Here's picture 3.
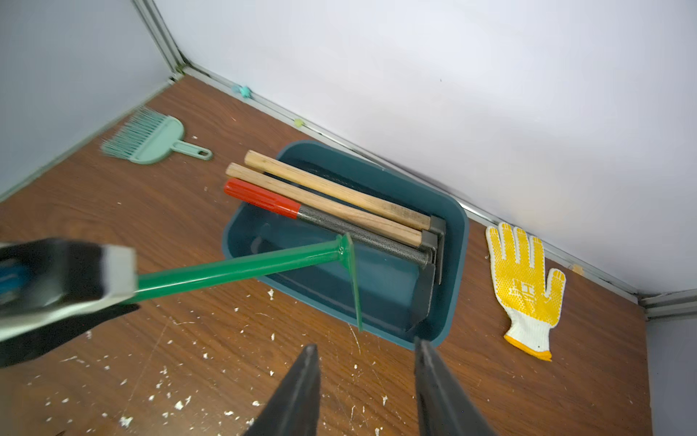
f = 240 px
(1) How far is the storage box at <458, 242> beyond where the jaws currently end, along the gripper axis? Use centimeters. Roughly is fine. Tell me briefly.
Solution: About 29 centimetres along the axis.
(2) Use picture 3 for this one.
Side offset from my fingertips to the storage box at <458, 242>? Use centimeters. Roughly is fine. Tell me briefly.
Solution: Around 16 centimetres to the right.
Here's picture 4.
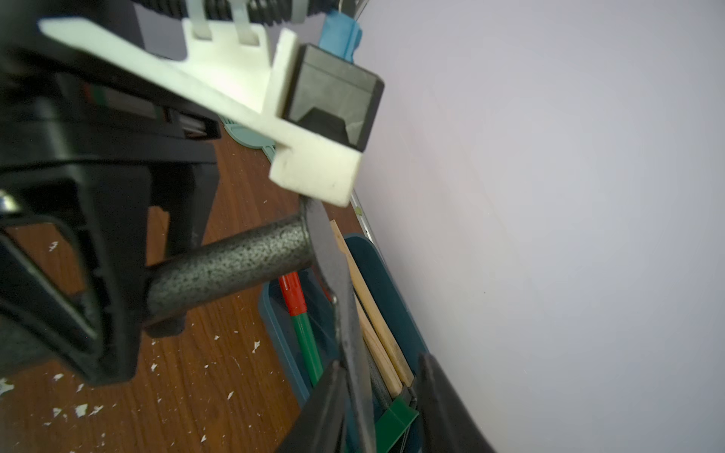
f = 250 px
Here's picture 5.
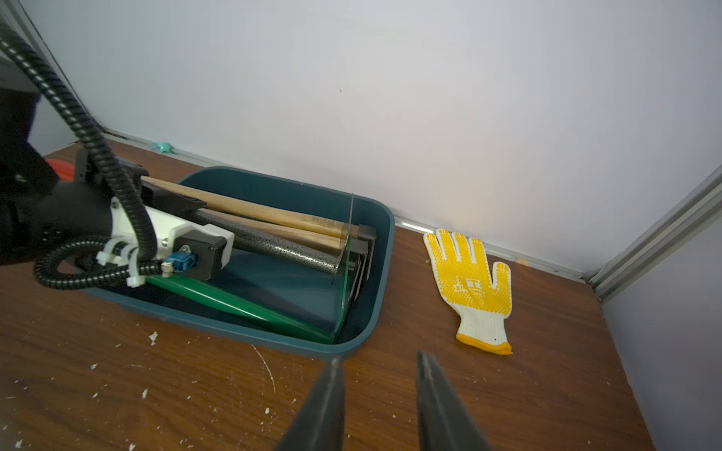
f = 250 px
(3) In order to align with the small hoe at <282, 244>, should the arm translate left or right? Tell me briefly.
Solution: Should be left.
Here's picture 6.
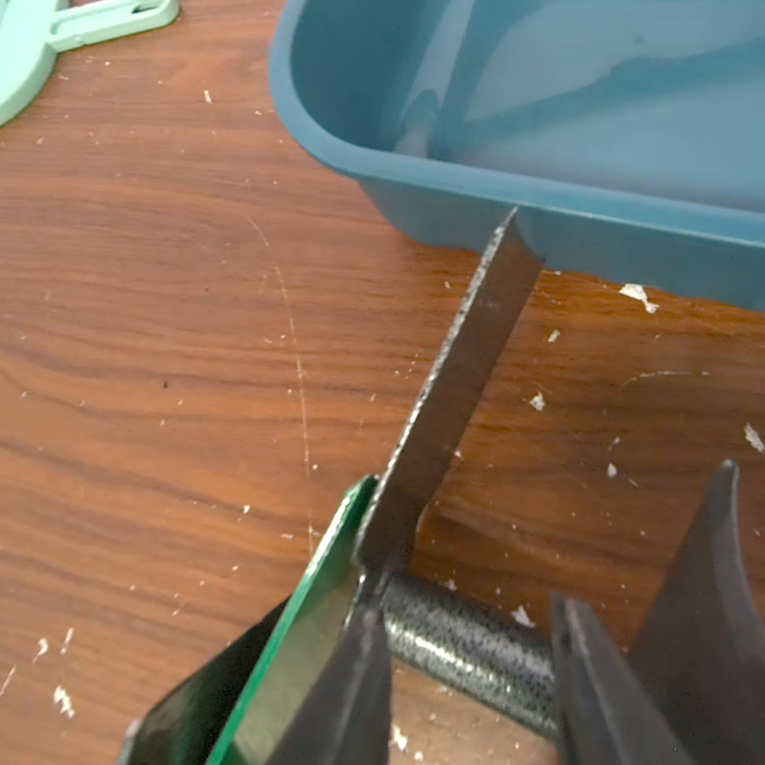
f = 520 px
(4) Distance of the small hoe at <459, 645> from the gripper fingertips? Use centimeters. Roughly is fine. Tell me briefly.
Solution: The gap is 6 centimetres.
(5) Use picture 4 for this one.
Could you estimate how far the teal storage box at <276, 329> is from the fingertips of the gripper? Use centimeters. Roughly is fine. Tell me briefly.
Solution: 30 centimetres from the fingertips.
